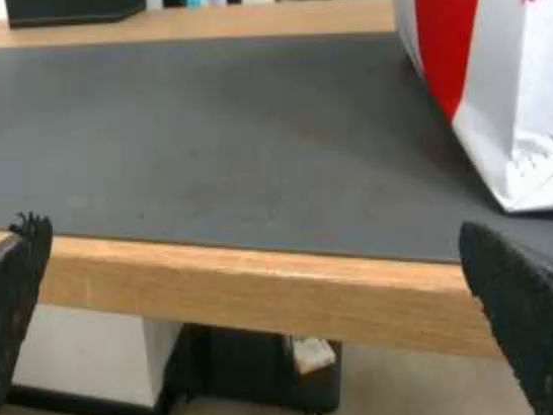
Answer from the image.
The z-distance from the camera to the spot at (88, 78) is 49.7 centimeters.
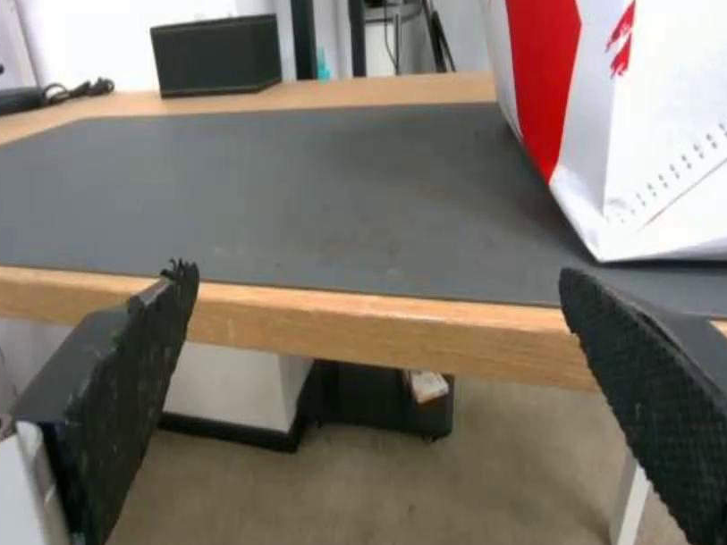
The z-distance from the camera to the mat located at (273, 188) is 38.2 centimeters.
